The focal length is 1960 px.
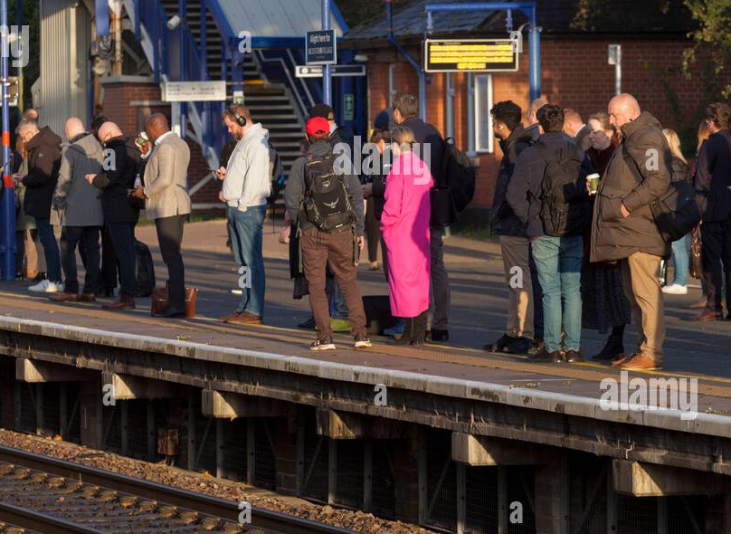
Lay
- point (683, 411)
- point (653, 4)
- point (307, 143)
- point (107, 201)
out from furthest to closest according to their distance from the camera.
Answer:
point (653, 4) → point (107, 201) → point (307, 143) → point (683, 411)

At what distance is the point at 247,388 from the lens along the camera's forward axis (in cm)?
1462

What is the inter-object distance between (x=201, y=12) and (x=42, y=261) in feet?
50.3

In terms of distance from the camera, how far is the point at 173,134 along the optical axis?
60.2 ft

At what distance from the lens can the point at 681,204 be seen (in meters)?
13.5

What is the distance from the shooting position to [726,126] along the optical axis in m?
18.4

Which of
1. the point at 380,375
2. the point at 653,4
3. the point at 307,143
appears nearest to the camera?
the point at 380,375

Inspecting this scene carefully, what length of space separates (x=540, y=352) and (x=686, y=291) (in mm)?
7620

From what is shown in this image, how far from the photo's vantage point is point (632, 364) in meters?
13.6

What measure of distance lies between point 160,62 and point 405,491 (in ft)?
96.6

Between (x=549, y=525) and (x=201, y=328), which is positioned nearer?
(x=549, y=525)

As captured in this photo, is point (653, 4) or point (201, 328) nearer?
point (201, 328)

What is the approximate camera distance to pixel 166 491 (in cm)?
1421

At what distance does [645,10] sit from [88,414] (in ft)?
64.6

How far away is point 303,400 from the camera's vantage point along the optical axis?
13973 millimetres

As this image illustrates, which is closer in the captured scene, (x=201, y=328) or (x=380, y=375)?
(x=380, y=375)

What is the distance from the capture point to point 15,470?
15.7 meters

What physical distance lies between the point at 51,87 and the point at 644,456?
38379 mm

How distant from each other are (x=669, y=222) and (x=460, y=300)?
8.02m

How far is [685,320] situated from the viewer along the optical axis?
18.7 meters

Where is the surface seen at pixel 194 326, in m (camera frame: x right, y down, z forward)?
(-1.50, 0.52, 17.18)

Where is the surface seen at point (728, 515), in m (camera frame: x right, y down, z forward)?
(2.08, 1.42, 11.22)

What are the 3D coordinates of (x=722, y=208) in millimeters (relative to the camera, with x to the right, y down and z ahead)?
(3379, -552, 18480)
